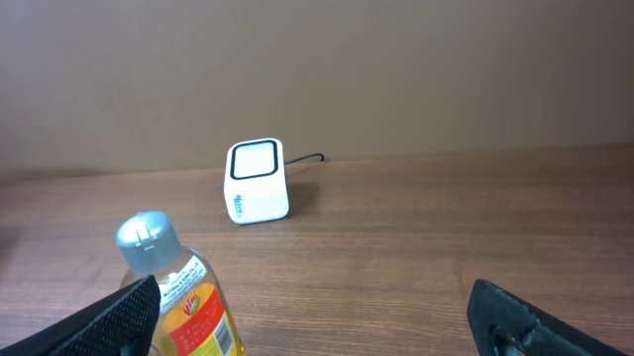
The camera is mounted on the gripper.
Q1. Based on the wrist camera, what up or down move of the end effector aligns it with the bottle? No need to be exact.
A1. down: 10 centimeters

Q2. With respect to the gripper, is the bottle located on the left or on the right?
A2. left

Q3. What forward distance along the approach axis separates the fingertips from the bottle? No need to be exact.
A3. 7 centimeters

